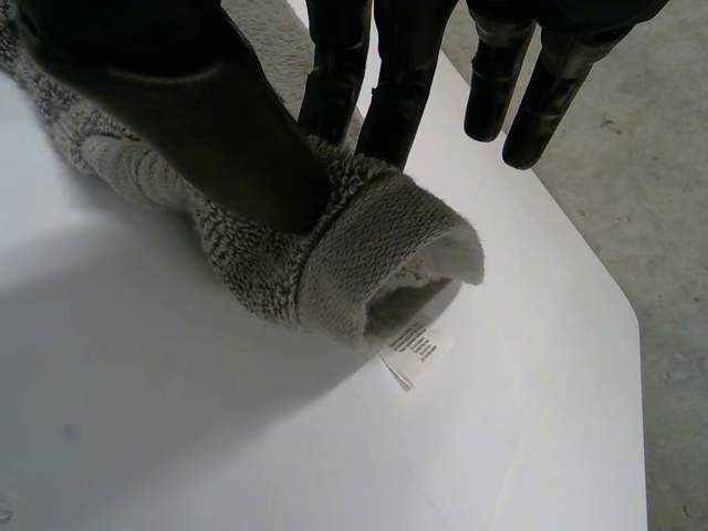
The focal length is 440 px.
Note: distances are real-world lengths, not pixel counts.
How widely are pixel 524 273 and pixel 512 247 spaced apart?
0.031m

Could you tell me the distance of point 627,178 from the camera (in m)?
0.568

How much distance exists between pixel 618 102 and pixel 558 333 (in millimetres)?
357

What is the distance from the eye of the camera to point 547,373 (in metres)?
0.321

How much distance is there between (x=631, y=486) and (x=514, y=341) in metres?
0.152

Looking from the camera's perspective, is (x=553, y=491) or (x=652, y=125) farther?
(x=652, y=125)

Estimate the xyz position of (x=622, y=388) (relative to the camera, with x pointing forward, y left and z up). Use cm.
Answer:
(41.5, -26.1, -12.2)

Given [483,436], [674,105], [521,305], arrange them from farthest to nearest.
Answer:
[674,105] > [521,305] > [483,436]

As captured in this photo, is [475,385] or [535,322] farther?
[535,322]

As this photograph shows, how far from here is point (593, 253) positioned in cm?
60.7

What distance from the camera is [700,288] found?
1.846 ft

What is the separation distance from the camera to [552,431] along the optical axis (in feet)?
0.935

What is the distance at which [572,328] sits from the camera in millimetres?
404

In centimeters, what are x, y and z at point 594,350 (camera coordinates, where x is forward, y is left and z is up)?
(41.4, -23.4, -8.5)

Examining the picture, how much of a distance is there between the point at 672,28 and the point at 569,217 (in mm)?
246

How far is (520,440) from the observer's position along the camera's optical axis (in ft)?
0.834

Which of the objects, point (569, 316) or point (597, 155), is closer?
point (569, 316)

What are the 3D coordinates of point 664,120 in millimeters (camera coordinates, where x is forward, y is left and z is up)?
(530, -386, 174)

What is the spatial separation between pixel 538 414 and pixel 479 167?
0.285 metres

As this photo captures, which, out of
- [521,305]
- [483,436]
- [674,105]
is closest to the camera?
[483,436]

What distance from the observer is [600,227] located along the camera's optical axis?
0.603m

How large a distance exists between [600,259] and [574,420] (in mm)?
375

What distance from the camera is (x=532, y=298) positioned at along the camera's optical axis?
375 millimetres
